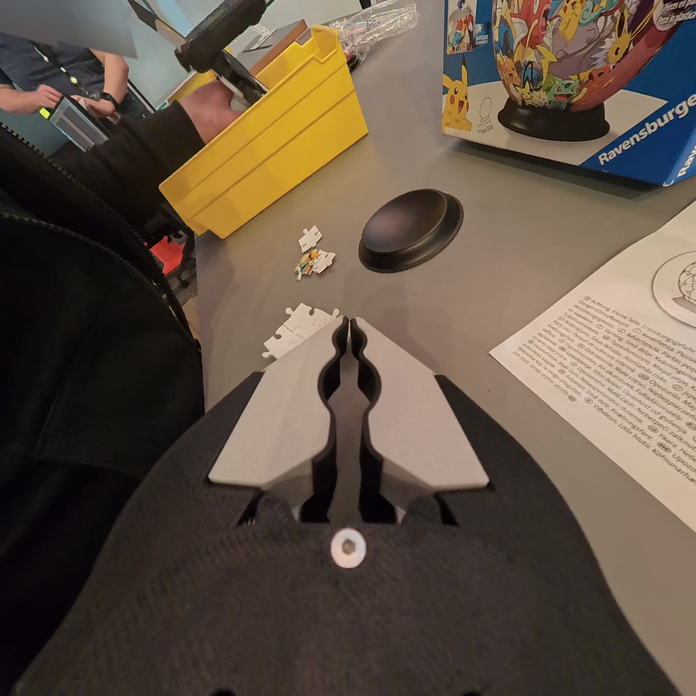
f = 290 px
Query: camera to the spot at pixel (x=238, y=328) distance pls
Give it in inches.
Result: 12.0
Query: camera to the spot at pixel (x=363, y=251) distance pls
Give it in inches.
Result: 10.1
Query: camera to the spot at pixel (x=365, y=297) distance pls
Give it in inches.
Result: 9.2
Query: camera to the spot at pixel (x=298, y=440) distance pls
Give it in inches.
Result: 2.9
Query: camera to the spot at pixel (x=612, y=348) distance pls
Give it in inches.
Result: 5.3
